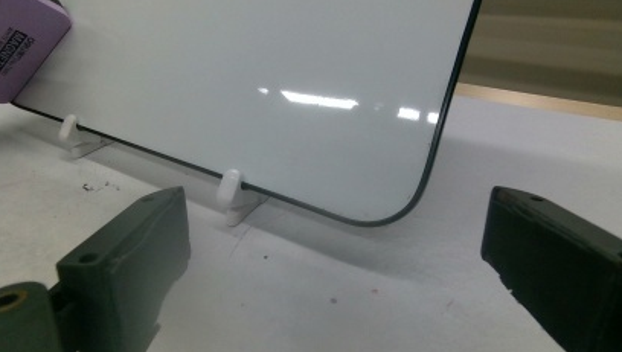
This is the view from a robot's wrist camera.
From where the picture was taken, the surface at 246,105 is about 20 cm away.
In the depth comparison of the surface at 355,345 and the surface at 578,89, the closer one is the surface at 355,345.
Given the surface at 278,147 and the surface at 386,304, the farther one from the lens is the surface at 278,147.
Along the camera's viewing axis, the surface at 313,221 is 21 cm out.
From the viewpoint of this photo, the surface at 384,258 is 18 cm away.
